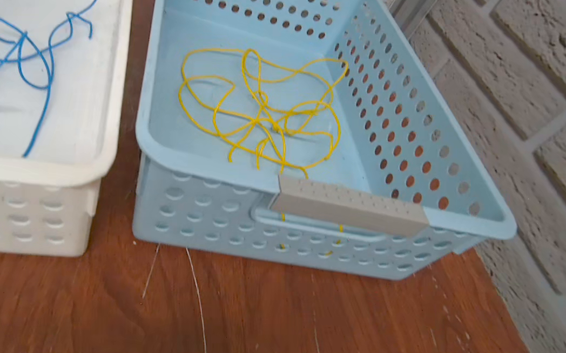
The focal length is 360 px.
Is the point at (x=338, y=173) nearer than 74cm to the camera or not? Answer: Yes.
depth of the white basket
(in centimetres) Answer: 14.0
Can the camera see the light blue basket right now? Answer: Yes.
